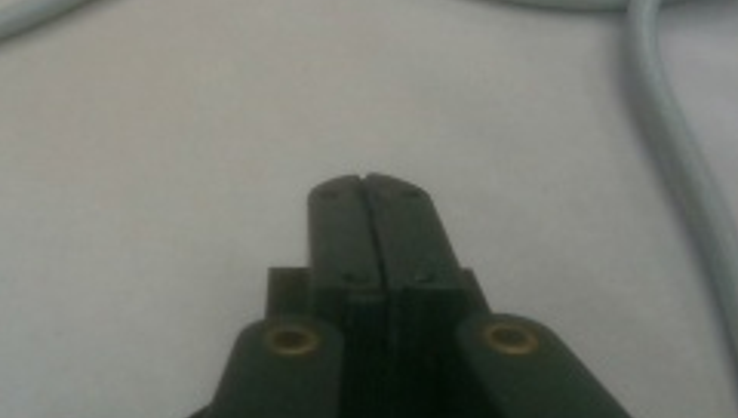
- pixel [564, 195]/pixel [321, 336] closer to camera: pixel [321, 336]
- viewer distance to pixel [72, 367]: 15 cm
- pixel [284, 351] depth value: 7 cm
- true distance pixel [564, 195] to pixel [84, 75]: 13 cm
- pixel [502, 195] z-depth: 16 cm
